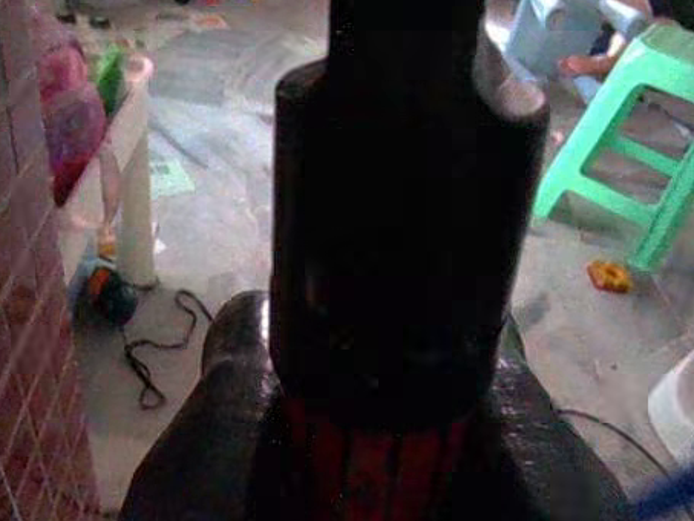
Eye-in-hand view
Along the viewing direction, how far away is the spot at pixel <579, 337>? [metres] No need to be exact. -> Close to 1.23 m.
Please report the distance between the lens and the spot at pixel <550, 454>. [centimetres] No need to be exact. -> Depth: 6 cm.
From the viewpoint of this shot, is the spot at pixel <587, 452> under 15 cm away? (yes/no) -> yes
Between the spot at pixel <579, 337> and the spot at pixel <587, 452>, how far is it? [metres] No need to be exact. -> My estimate is 1.25 m.
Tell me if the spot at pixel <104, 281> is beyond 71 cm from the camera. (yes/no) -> yes
